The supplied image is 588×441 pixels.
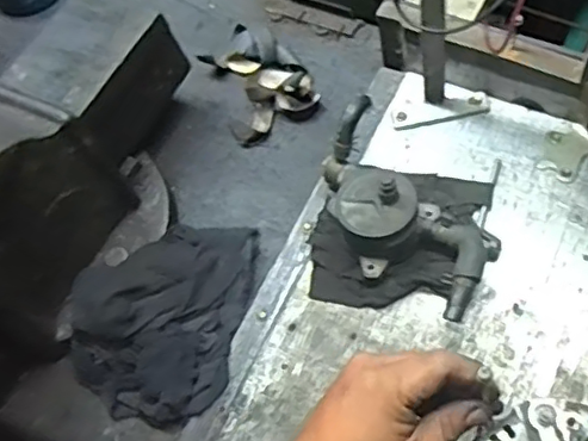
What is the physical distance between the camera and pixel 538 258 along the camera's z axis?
65.3cm

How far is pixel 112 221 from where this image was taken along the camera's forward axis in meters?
0.732

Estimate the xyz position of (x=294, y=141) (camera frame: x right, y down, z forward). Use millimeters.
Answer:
(5, -94, 817)

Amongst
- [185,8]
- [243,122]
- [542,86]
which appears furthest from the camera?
[185,8]

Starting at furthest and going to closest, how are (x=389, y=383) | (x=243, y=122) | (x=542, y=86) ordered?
(x=243, y=122) > (x=542, y=86) > (x=389, y=383)

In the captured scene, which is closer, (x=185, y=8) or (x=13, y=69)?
(x=13, y=69)

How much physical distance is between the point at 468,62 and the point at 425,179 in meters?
0.138

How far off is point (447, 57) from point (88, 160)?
0.376 metres

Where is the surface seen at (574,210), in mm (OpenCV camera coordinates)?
(287, -11, 667)

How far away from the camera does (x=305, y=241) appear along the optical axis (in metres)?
0.714

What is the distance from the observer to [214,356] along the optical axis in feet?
2.207

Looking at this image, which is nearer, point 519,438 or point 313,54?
point 519,438

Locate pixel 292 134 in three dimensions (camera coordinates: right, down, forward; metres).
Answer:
(0.003, -0.103, 0.823)

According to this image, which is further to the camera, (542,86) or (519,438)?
(542,86)

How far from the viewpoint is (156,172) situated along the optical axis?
796 mm

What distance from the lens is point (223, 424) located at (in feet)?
2.122

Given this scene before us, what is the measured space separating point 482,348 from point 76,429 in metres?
0.388

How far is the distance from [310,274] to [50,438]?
28.6 centimetres

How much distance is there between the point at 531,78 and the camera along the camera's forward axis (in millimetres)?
697

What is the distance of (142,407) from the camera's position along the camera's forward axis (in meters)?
0.673

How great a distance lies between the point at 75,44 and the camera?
72.4 centimetres

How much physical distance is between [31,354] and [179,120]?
309 mm

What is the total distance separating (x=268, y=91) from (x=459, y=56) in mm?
226
